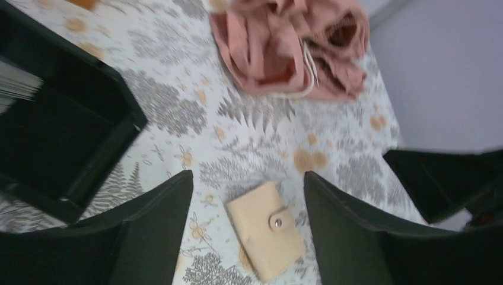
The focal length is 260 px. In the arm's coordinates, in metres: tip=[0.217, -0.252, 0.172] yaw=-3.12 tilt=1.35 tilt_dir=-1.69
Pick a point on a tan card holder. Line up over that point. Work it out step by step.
Tan card holder: pixel (263, 218)
Where the gripper would land: (170, 217)
Error right in the image ≈ 0.110 m
Error up in the image ≈ 0.007 m
Image right, in the arm's axes = (cos(yaw), sin(yaw)) = (cos(-3.12), sin(-3.12)) = (-1.000, -0.022)
Image up, in the arm's axes = (-sin(yaw), cos(yaw)) = (0.022, -1.000)
Move = error right × image right + error up × image up = 0.110 × (-1.000, -0.022) + 0.007 × (0.022, -1.000) = (-0.110, -0.009) m
Target = tip + move = (0.217, -0.252) + (-0.110, -0.009) = (0.107, -0.261) m
Length of the move = √((-0.110)² + (-0.009)²) = 0.110 m
Lined up to begin with (within 0.02 m)? 0.110 ≥ 0.02, so no
